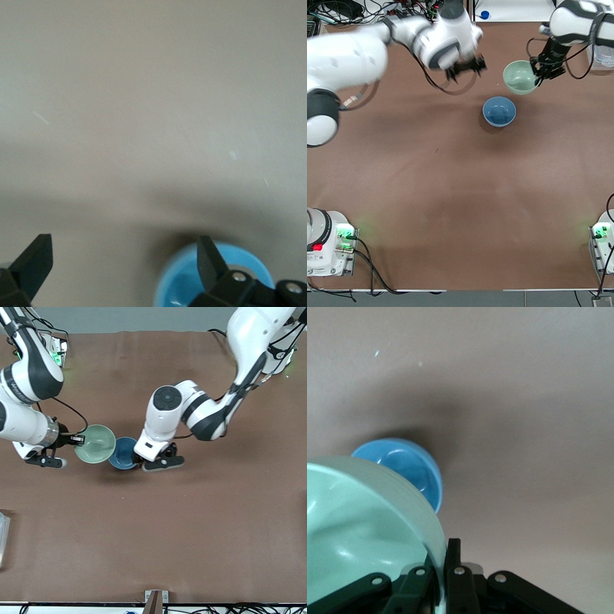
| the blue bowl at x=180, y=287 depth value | 28.1 centimeters |
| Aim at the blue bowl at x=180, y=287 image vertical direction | Down |
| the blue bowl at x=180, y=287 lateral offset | 5.6 centimeters right |
